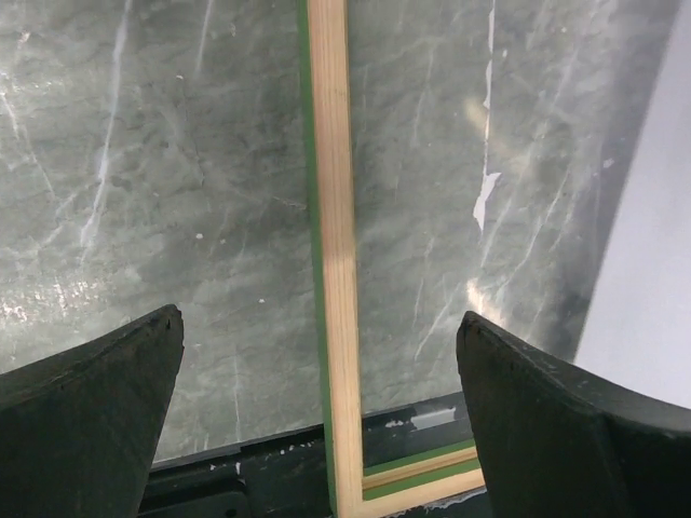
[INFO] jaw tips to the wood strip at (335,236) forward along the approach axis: 6.1 cm
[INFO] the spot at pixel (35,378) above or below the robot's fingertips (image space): below
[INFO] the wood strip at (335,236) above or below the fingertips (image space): above
